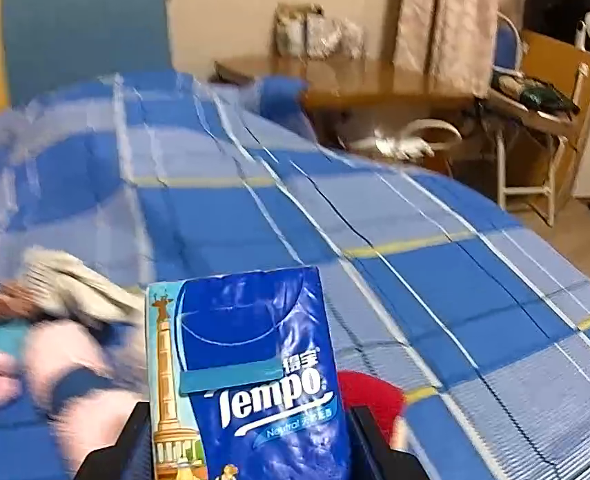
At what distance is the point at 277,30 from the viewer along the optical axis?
4.122 feet

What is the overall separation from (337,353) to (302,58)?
1178 millimetres

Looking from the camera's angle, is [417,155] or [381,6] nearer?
[417,155]

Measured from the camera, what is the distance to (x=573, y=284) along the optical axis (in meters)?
0.389

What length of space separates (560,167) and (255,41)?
1398 mm

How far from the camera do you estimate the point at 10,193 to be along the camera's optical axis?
471 mm

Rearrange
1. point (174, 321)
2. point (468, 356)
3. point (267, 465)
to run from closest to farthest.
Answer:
point (267, 465), point (174, 321), point (468, 356)

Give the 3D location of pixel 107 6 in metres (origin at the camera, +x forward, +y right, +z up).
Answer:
(0.791, -0.398, 0.547)

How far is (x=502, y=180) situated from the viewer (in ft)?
4.988

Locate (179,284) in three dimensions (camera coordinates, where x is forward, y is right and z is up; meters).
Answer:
(0.119, -0.033, -0.013)

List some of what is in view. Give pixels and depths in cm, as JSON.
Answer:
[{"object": "Tempo tissue pack", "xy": [254, 403], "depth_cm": 9.9}, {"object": "plaid bedspread", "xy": [461, 286], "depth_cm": 36.7}]

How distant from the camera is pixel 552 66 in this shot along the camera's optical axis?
1.555m

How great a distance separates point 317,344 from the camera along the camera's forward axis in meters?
0.111

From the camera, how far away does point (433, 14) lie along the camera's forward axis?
1277 millimetres

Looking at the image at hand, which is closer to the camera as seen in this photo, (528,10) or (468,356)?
(468,356)

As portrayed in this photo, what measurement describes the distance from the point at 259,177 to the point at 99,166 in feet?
0.636

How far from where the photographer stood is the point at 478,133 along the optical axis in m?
1.591

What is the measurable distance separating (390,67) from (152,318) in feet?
4.516
